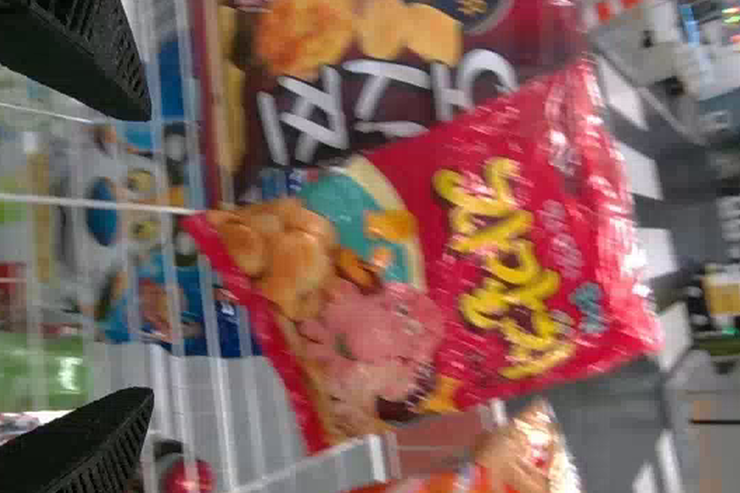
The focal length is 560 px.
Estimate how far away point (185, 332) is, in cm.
41.1
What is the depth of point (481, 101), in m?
0.311
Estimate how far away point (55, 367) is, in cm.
44.5
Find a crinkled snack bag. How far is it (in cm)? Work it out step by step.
Position in the image: (451, 272)
Endpoints: (264, 348), (629, 201)
Apparent size = sqrt((629 - 264)**2 + (348 - 201)**2) = 393 px
Real size ~ 22.8 cm
Distance from the camera = focal length * real size / apparent size = 560 * 22.8 / 393 = 32.5 cm
